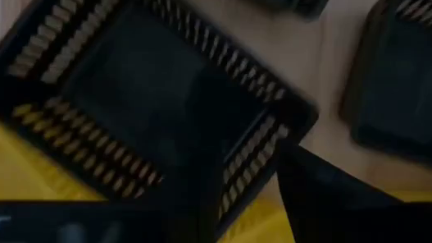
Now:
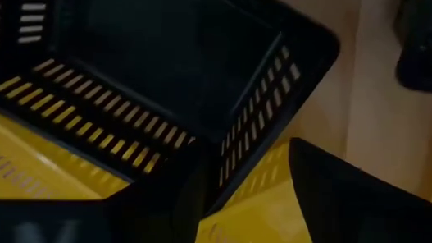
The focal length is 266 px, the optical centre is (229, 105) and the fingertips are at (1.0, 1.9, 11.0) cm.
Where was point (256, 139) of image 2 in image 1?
[250, 182]
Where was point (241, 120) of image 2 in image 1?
[234, 165]
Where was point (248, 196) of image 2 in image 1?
[245, 230]
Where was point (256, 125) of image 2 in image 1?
[249, 171]
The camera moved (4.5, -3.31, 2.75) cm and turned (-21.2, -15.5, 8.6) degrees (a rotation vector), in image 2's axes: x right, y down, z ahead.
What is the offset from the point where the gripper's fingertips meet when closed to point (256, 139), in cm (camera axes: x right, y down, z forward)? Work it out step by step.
Match in image 1: (250, 182)
Lens distortion: small
Corrected for the turn = (250, 182) rotated by (21.2, 15.5, -8.6) degrees = (329, 73)
Shift in x = 329 - 256 = 73 px
Pixels from centre = 329 - 229 = 100 px
Depth = (focal length * move right - pixels from centre * move ahead) / shift = (266 * 4.5 - 100 * 2.75) / 73 = (1197 - 275) / 73 = 922 / 73 = 12.6 cm
Right of the camera = (x - centre x) * depth / focal length = (256 - 229) * 12.6 / 266 = 1.3 cm
Down from the camera = (y - centre y) * depth / focal length = (139 - 105) * 12.6 / 266 = 1.6 cm
From the fingertips = (right, down, depth) - fingertips = (1.3, 1.6, 12.6) - (1.0, 1.9, 11.0) = (0.3, -0.3, 1.6) cm
Would closing now pinch that exact spot? no
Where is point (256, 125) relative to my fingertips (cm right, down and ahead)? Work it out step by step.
Match in image 1: (249, 171)
Lens distortion: small
Corrected for the turn = (249, 171) rotated by (21.2, 15.5, -8.6) degrees = (327, 62)
Shift in x = 327 - 256 = 71 px
Pixels from centre = 327 - 229 = 98 px
Depth = (focal length * move right - pixels from centre * move ahead) / shift = (266 * 4.5 - 98 * 2.75) / 71 = (1197 - 269.5) / 71 = 927.5 / 71 = 13.1 cm
Right of the camera = (x - centre x) * depth / focal length = (256 - 229) * 13.1 / 266 = 1.3 cm
Down from the camera = (y - centre y) * depth / focal length = (125 - 105) * 13.1 / 266 = 1.0 cm
From the fingertips = (right, down, depth) - fingertips = (1.3, 1.0, 13.1) - (1.0, 1.9, 11.0) = (0.3, -0.9, 2.1) cm
Would closing now pinch that exact spot? no
